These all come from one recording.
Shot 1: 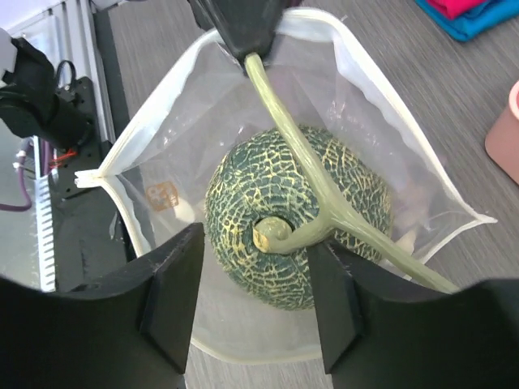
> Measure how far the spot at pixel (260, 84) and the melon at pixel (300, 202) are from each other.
0.051 meters.
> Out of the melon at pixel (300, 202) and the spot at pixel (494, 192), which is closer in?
The melon at pixel (300, 202).
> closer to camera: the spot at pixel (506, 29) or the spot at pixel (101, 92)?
The spot at pixel (506, 29).
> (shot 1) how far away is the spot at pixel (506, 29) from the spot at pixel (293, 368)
0.445 meters.
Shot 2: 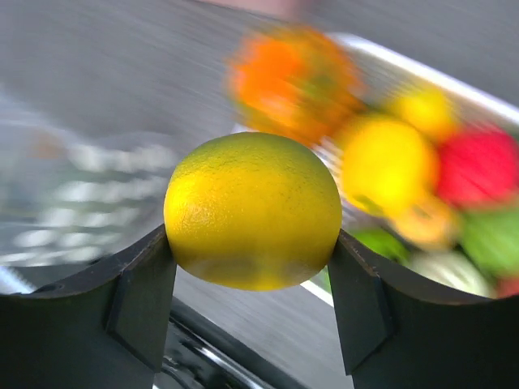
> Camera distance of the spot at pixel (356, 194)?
0.269 meters.
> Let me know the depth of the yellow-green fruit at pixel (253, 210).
0.106 meters.
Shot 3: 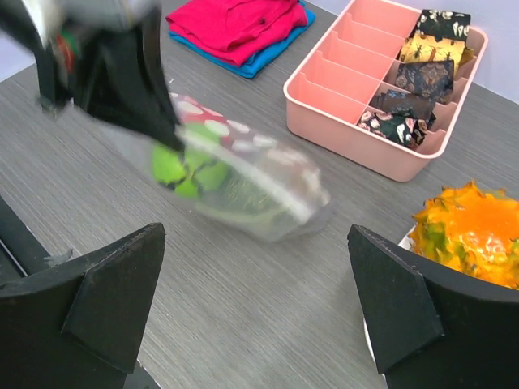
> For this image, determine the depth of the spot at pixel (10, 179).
0.489 meters.
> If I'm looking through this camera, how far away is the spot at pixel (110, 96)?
0.219 meters.
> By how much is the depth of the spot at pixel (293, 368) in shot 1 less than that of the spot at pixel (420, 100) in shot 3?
0.133 meters.
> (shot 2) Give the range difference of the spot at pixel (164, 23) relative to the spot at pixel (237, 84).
0.199 meters.
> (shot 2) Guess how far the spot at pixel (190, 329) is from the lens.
0.480 meters.
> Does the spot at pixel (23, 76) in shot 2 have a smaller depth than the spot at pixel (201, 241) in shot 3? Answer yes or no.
No.
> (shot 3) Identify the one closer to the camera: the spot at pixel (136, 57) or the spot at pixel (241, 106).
The spot at pixel (136, 57).
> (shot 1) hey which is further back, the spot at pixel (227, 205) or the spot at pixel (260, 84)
The spot at pixel (227, 205).
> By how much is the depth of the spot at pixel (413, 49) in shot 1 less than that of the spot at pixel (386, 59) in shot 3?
0.128 meters.
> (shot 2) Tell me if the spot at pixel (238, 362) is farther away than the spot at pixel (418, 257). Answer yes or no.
Yes.
